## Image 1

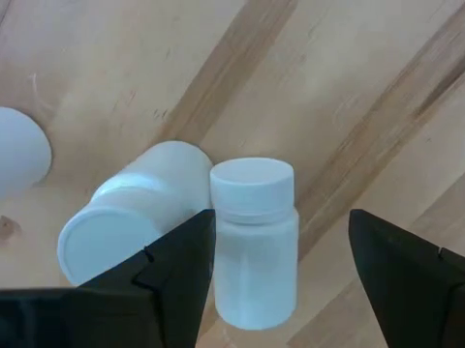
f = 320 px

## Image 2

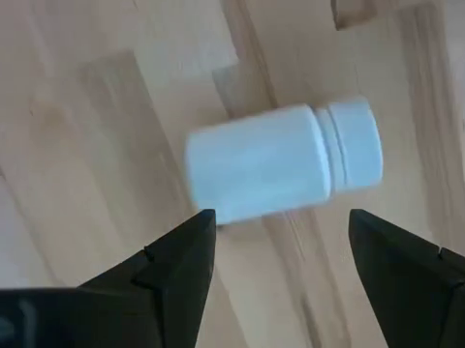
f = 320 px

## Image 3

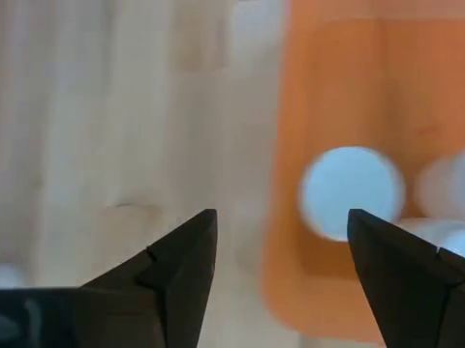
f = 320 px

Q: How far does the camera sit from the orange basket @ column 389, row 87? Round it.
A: 19 cm
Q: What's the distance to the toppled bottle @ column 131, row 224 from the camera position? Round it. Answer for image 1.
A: 10 cm
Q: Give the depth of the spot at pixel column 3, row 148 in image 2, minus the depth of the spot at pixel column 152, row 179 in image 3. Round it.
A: -5 cm
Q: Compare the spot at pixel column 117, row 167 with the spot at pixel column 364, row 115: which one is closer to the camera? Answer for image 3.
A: the spot at pixel column 364, row 115
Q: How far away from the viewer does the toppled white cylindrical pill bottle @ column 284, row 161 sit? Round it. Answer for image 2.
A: 12 cm
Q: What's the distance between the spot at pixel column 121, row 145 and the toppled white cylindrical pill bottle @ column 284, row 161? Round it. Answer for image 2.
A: 8 cm
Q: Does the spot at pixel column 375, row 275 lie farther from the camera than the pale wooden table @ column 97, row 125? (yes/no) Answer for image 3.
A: no
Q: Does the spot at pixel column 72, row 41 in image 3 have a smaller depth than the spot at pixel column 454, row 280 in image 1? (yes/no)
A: no
